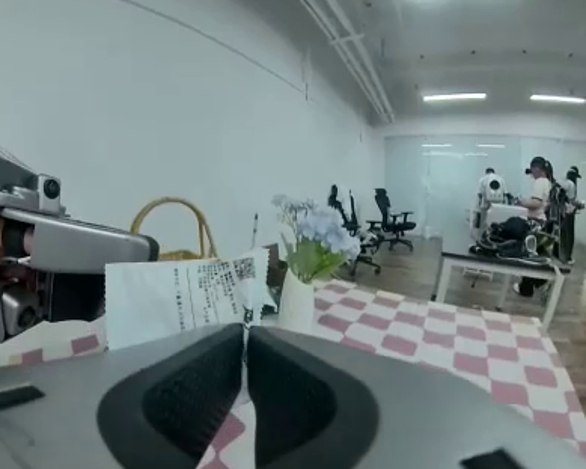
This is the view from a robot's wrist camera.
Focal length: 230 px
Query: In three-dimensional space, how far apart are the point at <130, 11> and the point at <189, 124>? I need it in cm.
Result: 72.7 centimeters
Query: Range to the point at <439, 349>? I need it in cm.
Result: 48.9 centimeters
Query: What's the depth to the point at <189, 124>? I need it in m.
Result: 1.115 meters
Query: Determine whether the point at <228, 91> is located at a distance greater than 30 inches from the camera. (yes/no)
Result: yes
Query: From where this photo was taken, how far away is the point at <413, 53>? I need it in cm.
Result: 315.4 centimeters
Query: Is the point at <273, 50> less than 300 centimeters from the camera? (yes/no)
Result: yes
